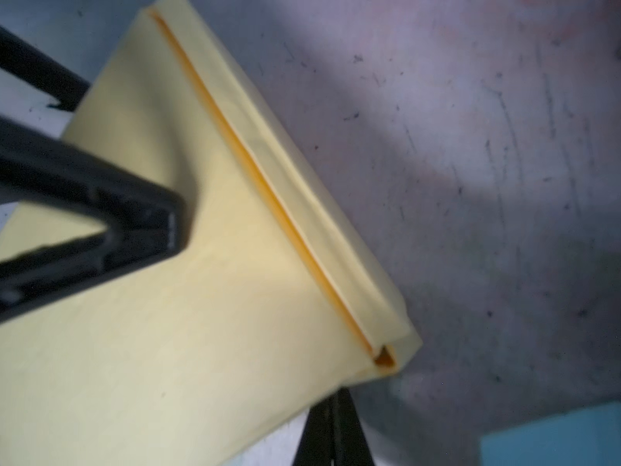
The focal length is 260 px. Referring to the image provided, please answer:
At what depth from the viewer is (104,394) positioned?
96mm

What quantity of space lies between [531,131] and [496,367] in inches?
2.69

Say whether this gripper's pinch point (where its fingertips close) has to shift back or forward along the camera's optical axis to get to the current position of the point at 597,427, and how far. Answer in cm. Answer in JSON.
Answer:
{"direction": "back", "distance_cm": 2.6}

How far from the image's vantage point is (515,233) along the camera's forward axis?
0.249 ft

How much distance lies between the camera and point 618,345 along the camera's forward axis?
66 mm

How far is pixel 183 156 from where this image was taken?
0.086 meters

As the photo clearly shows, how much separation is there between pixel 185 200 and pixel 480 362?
4.11 inches

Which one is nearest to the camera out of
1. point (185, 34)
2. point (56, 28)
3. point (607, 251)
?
point (607, 251)

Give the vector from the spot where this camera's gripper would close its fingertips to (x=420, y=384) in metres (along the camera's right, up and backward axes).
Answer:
(0.032, 0.005, 0.005)

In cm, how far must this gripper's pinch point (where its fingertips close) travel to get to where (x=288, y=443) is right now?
3.4

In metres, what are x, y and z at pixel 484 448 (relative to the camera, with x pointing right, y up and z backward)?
(0.045, -0.052, -0.063)

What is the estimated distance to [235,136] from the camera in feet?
0.270

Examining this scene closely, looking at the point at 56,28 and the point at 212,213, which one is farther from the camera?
the point at 56,28

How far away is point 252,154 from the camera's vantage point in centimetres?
8.1

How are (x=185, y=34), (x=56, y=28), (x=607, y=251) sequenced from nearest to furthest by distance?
(x=607, y=251), (x=185, y=34), (x=56, y=28)

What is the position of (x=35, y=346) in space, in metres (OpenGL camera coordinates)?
(-0.103, -0.040, -0.105)

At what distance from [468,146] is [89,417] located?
15.8 cm

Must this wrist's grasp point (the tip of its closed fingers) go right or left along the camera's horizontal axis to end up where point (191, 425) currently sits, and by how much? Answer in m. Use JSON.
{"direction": "left", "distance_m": 0.044}

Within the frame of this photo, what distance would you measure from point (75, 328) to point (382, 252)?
113 millimetres

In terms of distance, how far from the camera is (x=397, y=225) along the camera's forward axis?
0.089 metres

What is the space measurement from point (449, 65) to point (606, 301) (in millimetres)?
80

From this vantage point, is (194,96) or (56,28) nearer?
(194,96)

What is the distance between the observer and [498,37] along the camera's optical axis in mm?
78

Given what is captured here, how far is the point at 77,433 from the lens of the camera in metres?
0.101

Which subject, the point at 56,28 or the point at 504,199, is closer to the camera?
the point at 504,199

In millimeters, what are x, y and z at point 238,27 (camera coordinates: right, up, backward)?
(-29, 79, -114)
